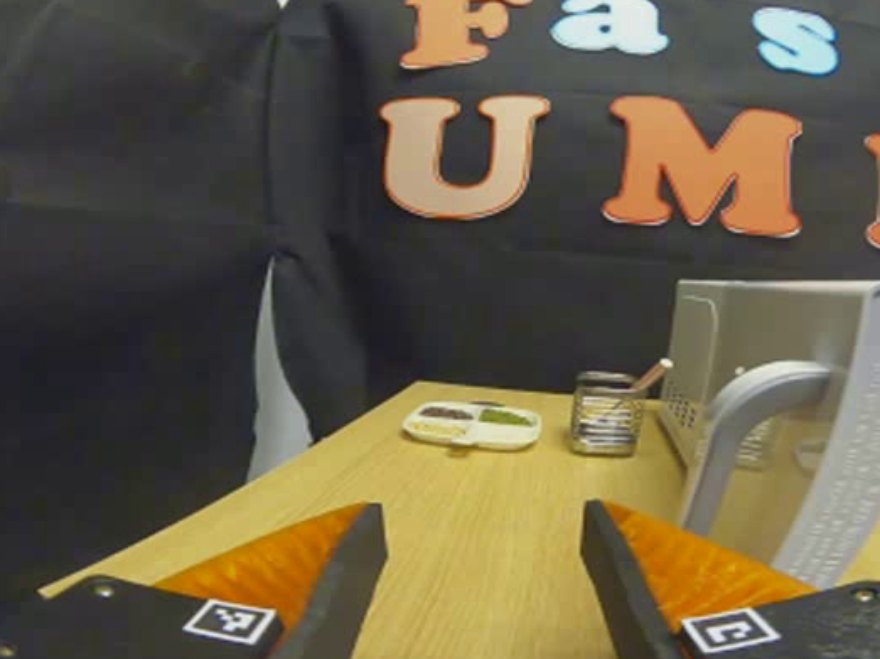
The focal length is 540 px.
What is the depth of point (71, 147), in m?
0.567
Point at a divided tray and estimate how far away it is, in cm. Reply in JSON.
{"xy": [472, 423], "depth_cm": 63.6}
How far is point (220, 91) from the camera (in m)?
0.872
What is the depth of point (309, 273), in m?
1.060
